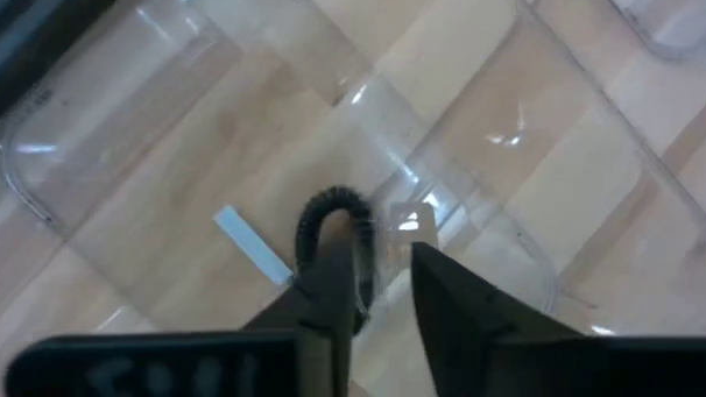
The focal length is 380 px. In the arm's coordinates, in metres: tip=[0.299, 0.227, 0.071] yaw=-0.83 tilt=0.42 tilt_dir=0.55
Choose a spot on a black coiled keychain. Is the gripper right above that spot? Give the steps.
Black coiled keychain: pixel (338, 198)
Where the gripper would land: (358, 237)
Gap right in the picture: about -0.011 m
Gap up in the picture: about 0.019 m
Picture right, in the arm's axes = (cos(yaw), sin(yaw)) = (cos(-0.83), sin(-0.83)) = (0.675, -0.738)
Picture up, in the arm's axes = (-sin(yaw), cos(yaw)) = (0.738, 0.675)
Move = gap right * picture right + gap up * picture up = -0.011 * (0.675, -0.738) + 0.019 * (0.738, 0.675) = (0.007, 0.021) m
Goal = tip + move = (0.299, 0.227) + (0.007, 0.021) = (0.306, 0.248) m
Length of the move = sqrt(0.007^2 + 0.021^2) = 0.022 m
Lined up (within 0.02 m)? 0.022 >= 0.02, so no
